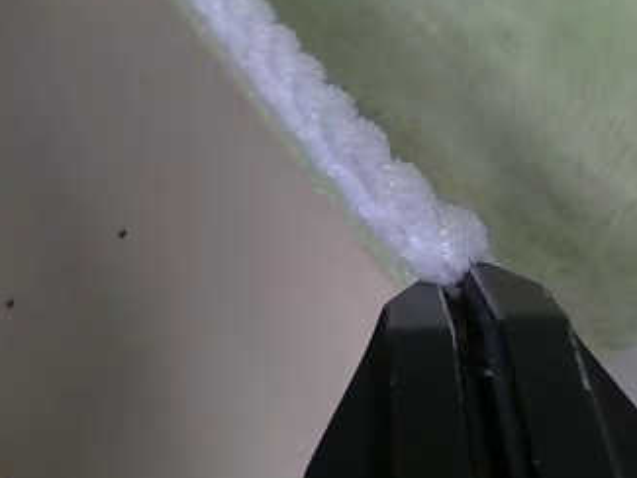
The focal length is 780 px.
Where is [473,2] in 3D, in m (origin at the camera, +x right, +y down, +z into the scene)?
(0.043, -0.065, 0.211)

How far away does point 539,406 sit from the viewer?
64 millimetres

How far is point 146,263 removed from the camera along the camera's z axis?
0.713 feet

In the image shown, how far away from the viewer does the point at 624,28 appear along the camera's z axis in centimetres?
19.3

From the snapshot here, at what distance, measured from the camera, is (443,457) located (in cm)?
6.2

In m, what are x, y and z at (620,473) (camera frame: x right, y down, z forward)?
(0.025, 0.019, 0.061)

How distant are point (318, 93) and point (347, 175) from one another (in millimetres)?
14

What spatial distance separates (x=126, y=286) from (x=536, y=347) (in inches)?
6.41

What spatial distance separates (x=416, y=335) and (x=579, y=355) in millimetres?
16

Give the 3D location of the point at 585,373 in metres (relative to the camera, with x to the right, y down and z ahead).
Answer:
(0.024, 0.012, 0.068)

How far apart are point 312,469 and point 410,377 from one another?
12mm

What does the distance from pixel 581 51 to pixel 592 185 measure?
3.9cm

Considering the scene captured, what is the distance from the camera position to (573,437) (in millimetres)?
61

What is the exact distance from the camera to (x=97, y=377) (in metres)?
0.208

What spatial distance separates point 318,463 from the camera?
0.066 m

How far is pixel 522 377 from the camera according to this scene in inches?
2.63

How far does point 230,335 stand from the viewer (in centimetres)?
19.9
